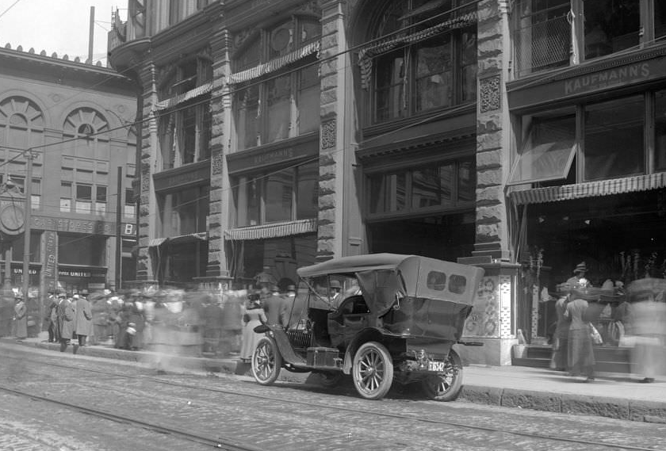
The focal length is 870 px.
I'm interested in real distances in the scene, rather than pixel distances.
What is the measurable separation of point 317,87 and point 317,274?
11523 mm

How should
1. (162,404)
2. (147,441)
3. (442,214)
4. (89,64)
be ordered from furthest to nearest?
1. (89,64)
2. (442,214)
3. (162,404)
4. (147,441)

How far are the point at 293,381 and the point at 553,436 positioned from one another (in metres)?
7.81

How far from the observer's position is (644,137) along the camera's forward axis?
16.9 metres

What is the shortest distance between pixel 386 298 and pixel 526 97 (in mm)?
7542

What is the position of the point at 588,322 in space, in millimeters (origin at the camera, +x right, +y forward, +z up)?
(4285, 14587, -1621)

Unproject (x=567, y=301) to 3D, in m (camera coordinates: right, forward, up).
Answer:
(4.21, 15.66, -1.37)

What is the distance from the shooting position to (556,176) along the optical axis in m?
18.1

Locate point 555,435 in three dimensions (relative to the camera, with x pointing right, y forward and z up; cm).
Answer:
(243, 955, -230)

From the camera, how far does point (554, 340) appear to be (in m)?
16.8

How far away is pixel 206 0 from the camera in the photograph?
1185 inches

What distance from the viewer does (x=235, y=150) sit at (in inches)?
1111

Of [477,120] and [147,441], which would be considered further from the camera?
[477,120]

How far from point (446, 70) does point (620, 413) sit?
11.8 m

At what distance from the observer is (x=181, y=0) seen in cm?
3128

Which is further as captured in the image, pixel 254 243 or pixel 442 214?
pixel 254 243

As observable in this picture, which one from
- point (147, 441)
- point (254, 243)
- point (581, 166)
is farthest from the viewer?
point (254, 243)

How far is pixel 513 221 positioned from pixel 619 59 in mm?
4039

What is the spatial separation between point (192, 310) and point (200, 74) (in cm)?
1365

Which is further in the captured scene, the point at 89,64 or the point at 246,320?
the point at 89,64

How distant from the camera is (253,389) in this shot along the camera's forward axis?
47.7 feet

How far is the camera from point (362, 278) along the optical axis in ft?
44.7

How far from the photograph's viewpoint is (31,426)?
9.88m
